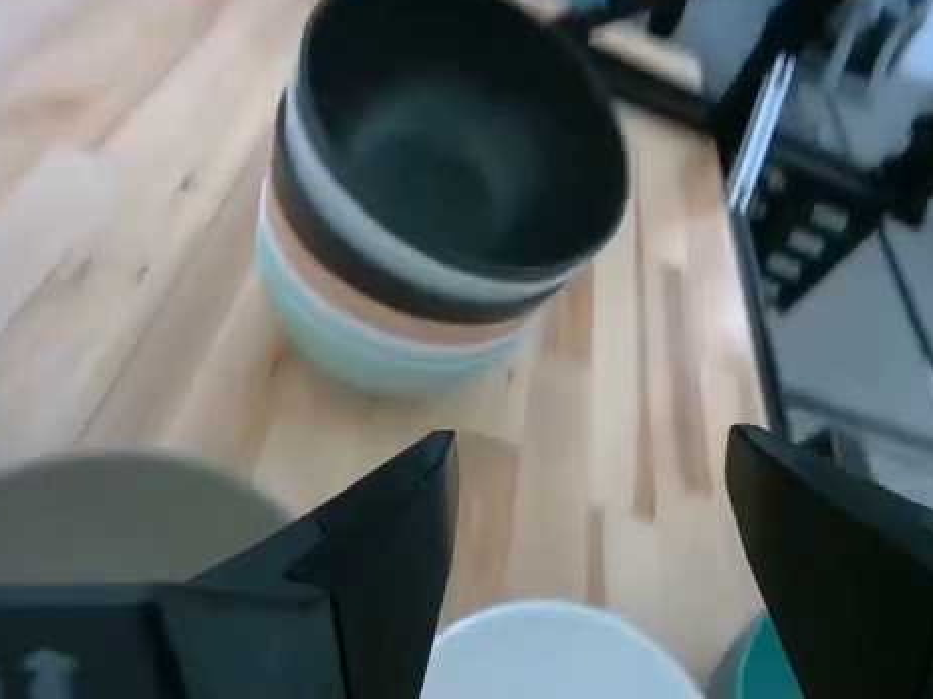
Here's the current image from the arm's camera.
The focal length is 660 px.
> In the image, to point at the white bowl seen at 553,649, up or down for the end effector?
down
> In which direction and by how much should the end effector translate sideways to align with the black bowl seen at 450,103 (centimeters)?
left by 5.3
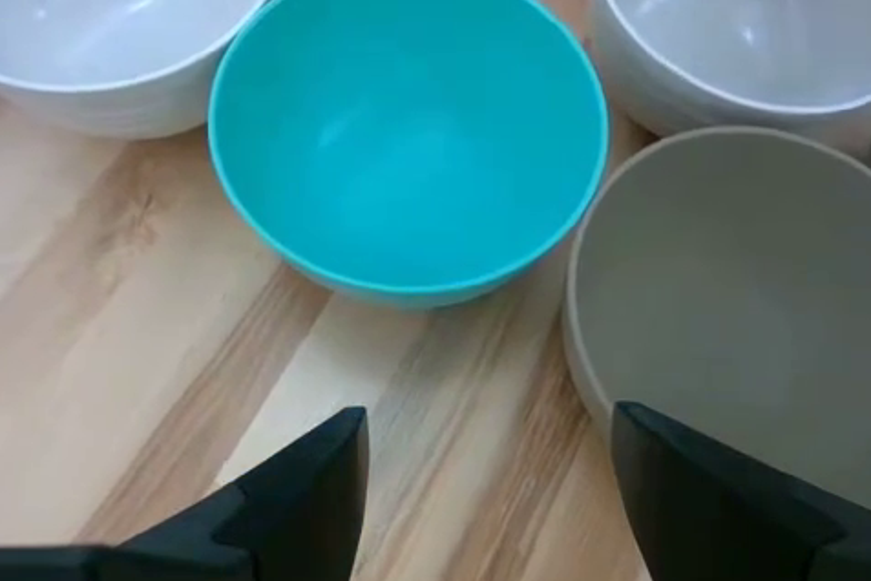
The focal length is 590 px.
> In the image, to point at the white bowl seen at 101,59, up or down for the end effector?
up
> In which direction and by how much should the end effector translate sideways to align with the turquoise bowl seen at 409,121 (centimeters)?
left by 2.2
